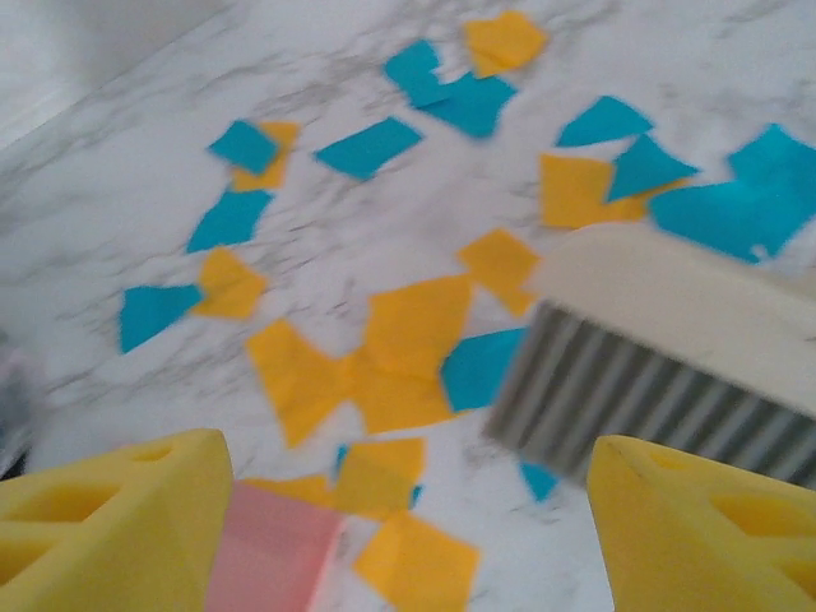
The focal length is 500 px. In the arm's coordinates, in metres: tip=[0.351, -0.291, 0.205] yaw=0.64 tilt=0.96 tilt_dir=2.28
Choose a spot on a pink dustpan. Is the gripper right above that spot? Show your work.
Pink dustpan: at (270, 561)
Going straight down, the gripper lands at: (447, 509)
Offset right in the picture: about -0.095 m
Offset up in the picture: about -0.028 m
Picture right, in the arm's axes = (cos(yaw), sin(yaw)) = (cos(0.64), sin(0.64)) = (0.802, 0.597)
Picture up, in the arm's axes = (-sin(yaw), cos(yaw)) = (-0.597, 0.802)
Move = offset right * picture right + offset up * picture up = -0.095 * (0.802, 0.597) + (-0.028) * (-0.597, 0.802) = (-0.059, -0.079) m
Target = tip + move = (0.351, -0.291) + (-0.059, -0.079) = (0.292, -0.370) m
Length of the move = sqrt((-0.059)^2 + (-0.079)^2) = 0.099 m
Lined up (within 0.02 m)? 0.099 >= 0.02, so no
